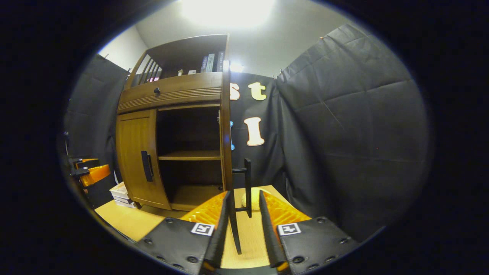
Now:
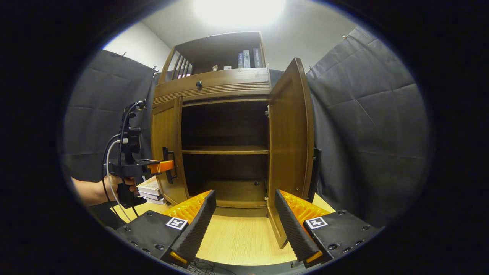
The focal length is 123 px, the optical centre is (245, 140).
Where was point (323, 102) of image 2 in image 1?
[291, 106]
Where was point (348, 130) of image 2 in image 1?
[315, 133]
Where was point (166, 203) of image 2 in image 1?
[137, 207]
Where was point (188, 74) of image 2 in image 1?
[156, 78]
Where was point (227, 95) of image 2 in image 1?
[180, 101]
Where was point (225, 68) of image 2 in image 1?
[190, 72]
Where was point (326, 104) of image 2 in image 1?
[293, 107]
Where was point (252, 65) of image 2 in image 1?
[214, 69]
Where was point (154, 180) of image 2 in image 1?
[123, 185]
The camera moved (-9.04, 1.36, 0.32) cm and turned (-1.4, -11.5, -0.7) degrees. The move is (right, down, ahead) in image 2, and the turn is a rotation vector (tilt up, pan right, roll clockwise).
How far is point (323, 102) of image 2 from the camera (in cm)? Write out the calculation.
In image 1: (291, 106)
Lens distortion: too large to triangulate
Depth ≈ 89.0 cm
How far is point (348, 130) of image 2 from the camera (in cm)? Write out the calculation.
In image 1: (315, 133)
Lens distortion: too large to triangulate
Depth ≈ 61.9 cm
